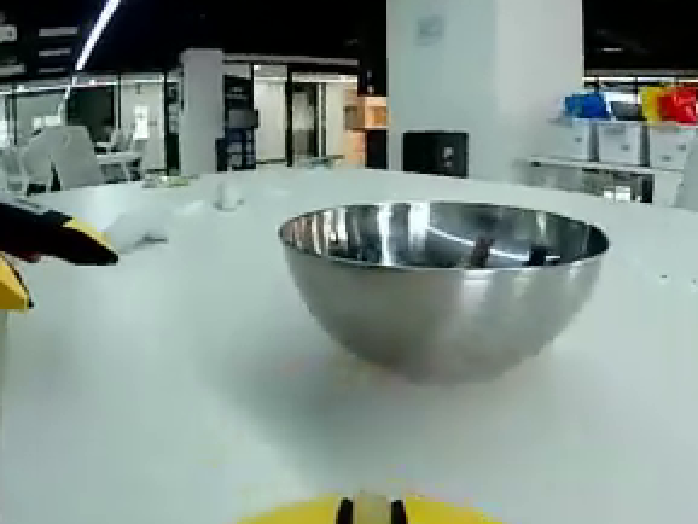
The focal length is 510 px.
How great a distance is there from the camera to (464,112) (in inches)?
122.44

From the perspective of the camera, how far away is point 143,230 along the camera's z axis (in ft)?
2.322

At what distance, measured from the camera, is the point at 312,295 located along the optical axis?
27.1 centimetres

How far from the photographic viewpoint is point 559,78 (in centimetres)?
319.5

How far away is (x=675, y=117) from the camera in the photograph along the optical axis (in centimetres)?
203.1

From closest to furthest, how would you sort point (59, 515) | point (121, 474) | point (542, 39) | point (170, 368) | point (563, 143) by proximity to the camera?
point (59, 515) → point (121, 474) → point (170, 368) → point (563, 143) → point (542, 39)

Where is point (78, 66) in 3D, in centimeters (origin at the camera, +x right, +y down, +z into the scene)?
(-364.1, -258.2, 575.9)

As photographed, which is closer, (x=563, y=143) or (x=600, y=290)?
(x=600, y=290)

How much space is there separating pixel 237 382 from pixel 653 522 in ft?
0.807

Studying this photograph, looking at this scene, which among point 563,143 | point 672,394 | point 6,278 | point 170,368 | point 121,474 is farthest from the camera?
point 563,143

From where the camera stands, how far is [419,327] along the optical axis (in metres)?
0.236

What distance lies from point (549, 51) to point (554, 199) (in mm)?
2557

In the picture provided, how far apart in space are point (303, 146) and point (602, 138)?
158.61 inches

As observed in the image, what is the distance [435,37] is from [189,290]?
10.468 feet

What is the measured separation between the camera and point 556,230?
0.322 m

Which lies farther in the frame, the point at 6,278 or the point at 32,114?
the point at 32,114

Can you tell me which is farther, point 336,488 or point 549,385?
point 549,385

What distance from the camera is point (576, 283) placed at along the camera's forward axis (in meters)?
0.234

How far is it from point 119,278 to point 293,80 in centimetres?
569.8

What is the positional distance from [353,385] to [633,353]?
0.660 feet

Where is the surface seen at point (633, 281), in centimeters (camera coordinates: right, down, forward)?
(30.0, 2.1, 47.9)

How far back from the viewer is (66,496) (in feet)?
0.631

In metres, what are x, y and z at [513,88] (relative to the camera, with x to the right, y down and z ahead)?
(1.020, -1.089, 2.939)
